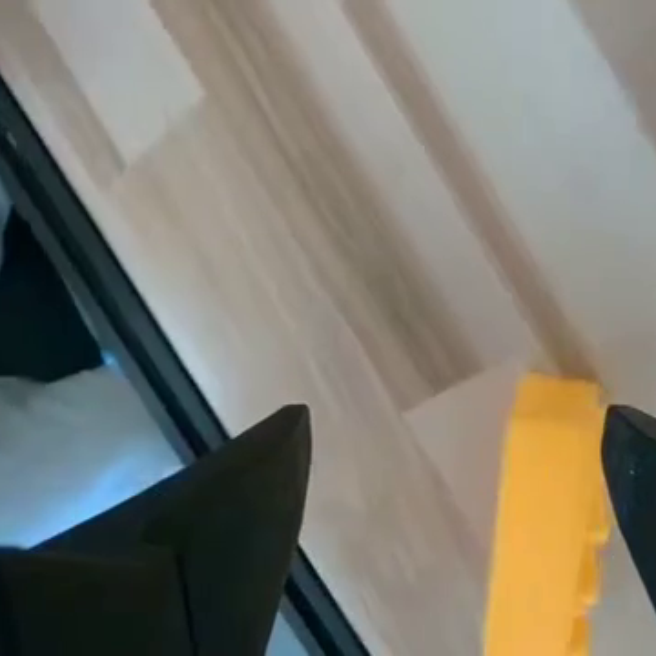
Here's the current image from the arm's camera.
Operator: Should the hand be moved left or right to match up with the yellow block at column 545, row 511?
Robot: Easy: right.
